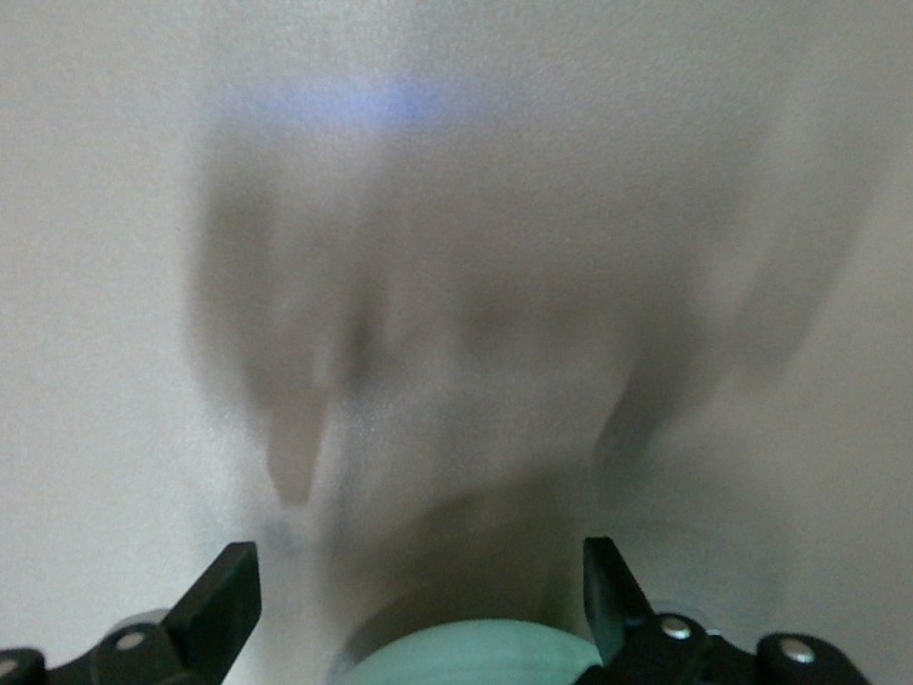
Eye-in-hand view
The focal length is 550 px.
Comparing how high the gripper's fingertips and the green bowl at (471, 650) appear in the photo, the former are higher.
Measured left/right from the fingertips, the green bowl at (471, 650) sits 1.4 cm right.
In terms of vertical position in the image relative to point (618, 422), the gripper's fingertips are further down.
